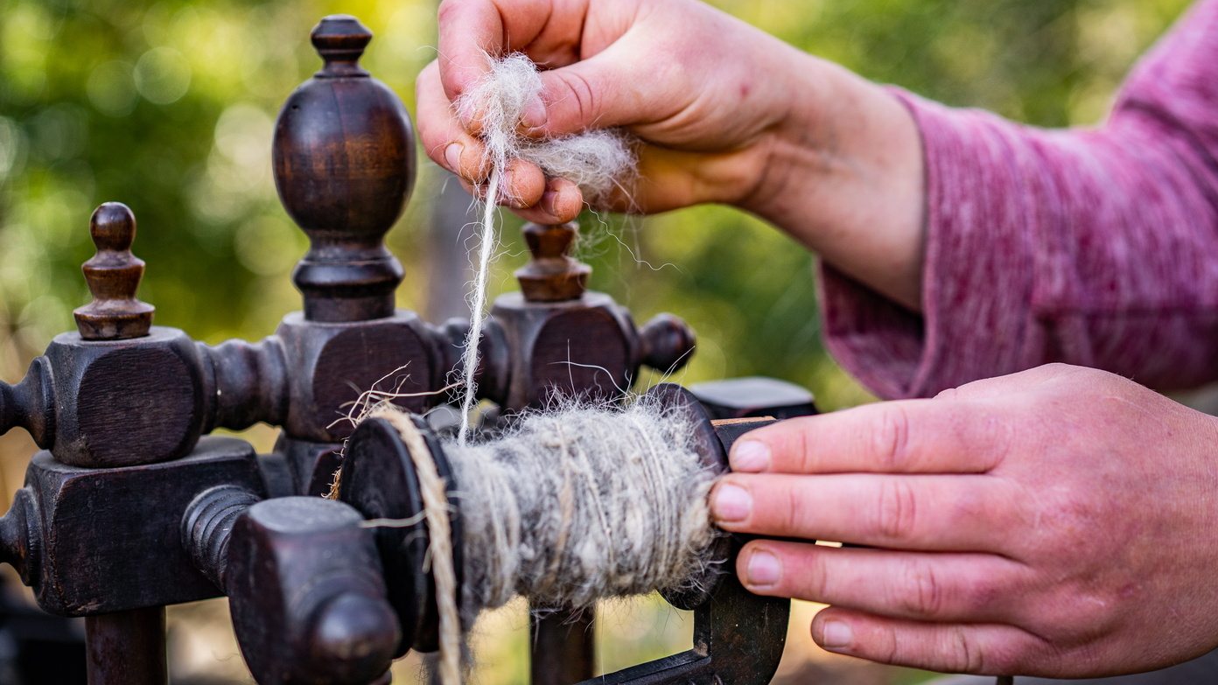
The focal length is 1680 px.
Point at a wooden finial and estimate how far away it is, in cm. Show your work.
Pixel: (345, 177)
Edge pixels: (339, 15), (348, 322)
Size in the image = sqrt((348 - 339)^2 + (322 - 15)^2) = 307 px
Actual size: about 9.1 cm
Depth = focal length * actual size / size in the image = 1680 * 9.1 / 307 = 49.8 cm
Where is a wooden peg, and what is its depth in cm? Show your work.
Pixel: (113, 280)
Edge pixels: (113, 203), (113, 338)
Size in the image = 338 - 203 = 135 px
Actual size: about 3.8 cm
Depth = focal length * actual size / size in the image = 1680 * 3.8 / 135 = 47.3 cm
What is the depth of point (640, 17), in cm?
54.8
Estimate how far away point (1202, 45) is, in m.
0.736
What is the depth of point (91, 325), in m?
0.462
